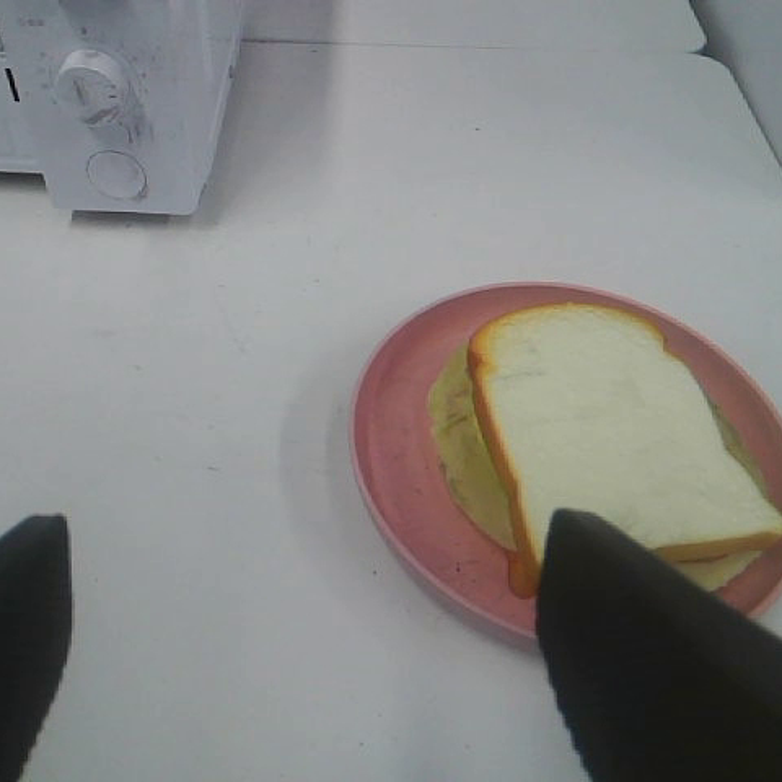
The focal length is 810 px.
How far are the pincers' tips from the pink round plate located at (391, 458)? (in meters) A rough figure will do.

0.29 m

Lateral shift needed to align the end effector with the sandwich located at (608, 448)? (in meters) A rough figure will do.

right: 0.14 m

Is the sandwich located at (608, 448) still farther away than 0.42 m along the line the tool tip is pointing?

nope

